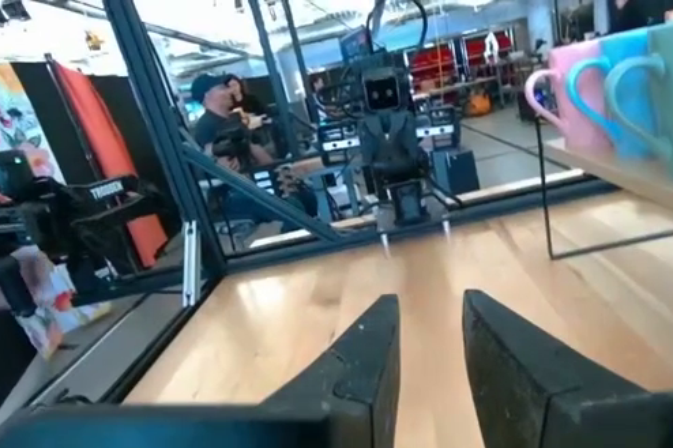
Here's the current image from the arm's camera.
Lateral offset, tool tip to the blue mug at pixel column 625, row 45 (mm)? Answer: right by 168
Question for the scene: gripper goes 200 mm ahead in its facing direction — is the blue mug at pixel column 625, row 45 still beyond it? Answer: Yes
